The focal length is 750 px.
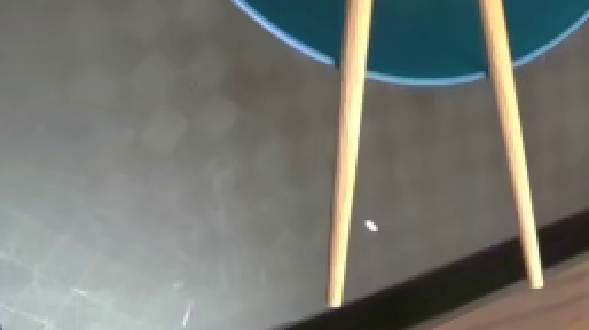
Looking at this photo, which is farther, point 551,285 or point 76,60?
point 551,285

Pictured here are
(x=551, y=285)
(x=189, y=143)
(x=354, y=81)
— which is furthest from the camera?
(x=551, y=285)

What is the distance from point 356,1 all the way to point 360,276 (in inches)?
4.93

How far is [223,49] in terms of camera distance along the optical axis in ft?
0.782

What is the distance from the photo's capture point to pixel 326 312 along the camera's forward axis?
284 mm

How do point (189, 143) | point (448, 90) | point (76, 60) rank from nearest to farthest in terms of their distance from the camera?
point (76, 60)
point (189, 143)
point (448, 90)

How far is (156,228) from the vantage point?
24.5cm

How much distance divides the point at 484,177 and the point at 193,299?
125 millimetres

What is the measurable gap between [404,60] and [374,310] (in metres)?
0.109

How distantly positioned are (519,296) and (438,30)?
0.147m

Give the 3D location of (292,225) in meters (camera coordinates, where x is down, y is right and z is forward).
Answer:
(0.021, 0.000, 0.267)

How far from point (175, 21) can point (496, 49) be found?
0.322 feet

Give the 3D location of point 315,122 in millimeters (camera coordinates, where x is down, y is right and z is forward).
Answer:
(-15, 8, 261)

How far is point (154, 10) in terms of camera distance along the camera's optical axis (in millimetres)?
225

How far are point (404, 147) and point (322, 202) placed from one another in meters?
0.039

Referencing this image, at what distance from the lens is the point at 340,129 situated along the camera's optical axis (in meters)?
0.199

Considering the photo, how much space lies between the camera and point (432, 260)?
0.301 metres

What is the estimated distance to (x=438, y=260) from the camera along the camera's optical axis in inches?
11.90

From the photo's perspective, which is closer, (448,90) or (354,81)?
(354,81)

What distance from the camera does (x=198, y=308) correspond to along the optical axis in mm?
260

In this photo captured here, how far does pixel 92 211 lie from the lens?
0.235m

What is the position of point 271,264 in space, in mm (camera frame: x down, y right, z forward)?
(34, -7, 268)
